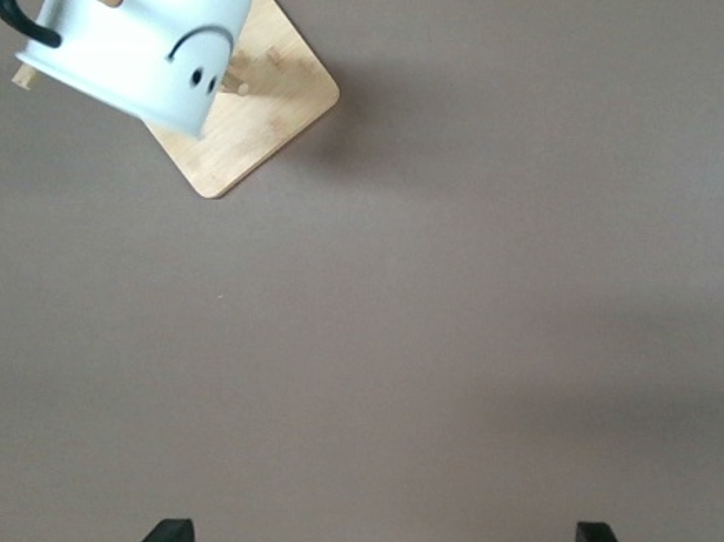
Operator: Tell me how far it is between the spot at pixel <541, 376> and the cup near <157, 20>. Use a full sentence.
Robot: The actual distance between the spot at pixel <541, 376> and the cup near <157, 20> is close to 0.430 meters.
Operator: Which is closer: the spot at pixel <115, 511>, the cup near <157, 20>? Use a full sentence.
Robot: From the camera's viewpoint, the closer of the spot at pixel <115, 511> and the cup near <157, 20> is the cup near <157, 20>.
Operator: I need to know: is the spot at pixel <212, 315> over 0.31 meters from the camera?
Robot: yes
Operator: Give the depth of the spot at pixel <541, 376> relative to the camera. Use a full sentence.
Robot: Along the camera's viewing axis, the spot at pixel <541, 376> is 0.582 meters out.
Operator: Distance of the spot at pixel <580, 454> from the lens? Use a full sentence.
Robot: The camera sees the spot at pixel <580, 454> at a depth of 0.580 meters.
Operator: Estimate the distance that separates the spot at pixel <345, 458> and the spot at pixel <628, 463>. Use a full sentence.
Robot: The direct distance between the spot at pixel <345, 458> and the spot at pixel <628, 463> works out to 0.268 meters.
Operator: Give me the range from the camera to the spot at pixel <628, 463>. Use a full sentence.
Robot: The spot at pixel <628, 463> lies at roughly 0.573 meters from the camera.
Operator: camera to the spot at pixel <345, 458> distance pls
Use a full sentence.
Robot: The distance between the lens and the spot at pixel <345, 458> is 0.614 meters.
